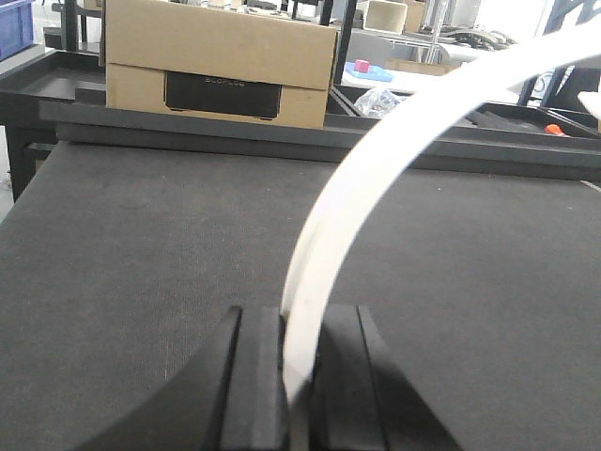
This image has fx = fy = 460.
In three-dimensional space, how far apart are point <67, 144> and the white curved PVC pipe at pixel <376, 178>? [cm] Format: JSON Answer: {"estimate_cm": 98.3}
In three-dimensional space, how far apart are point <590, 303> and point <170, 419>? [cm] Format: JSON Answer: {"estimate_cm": 80.3}
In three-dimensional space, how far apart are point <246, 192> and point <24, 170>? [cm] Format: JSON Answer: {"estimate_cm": 89.8}
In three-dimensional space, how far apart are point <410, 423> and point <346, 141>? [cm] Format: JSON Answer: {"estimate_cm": 99.5}
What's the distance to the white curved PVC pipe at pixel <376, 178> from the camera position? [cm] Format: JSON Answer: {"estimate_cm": 9.3}
